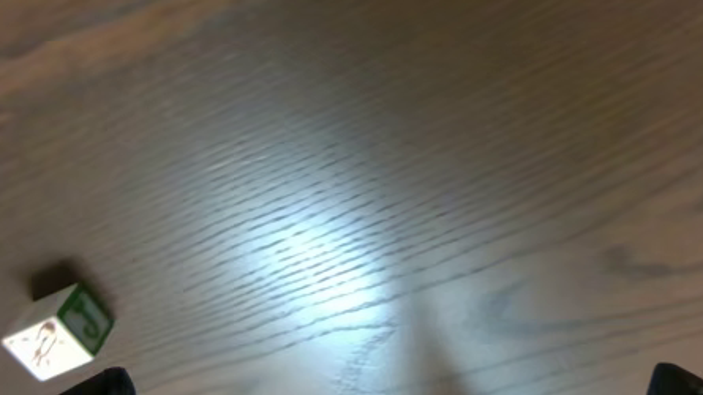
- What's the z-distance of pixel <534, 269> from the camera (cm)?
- approx. 27.5cm
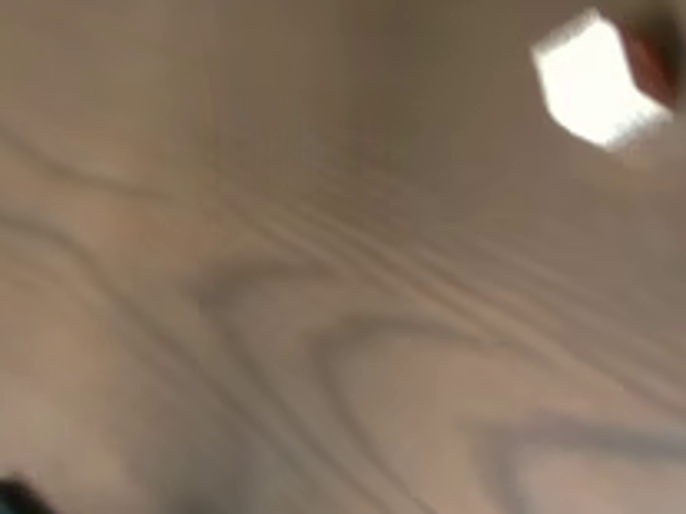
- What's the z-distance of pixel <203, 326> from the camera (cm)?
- approx. 56.5cm
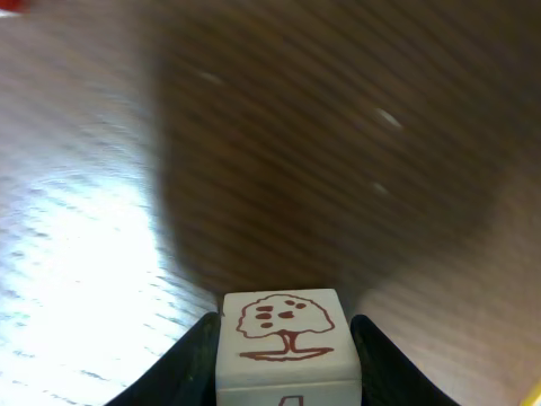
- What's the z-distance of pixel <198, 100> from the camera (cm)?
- approx. 8.2cm
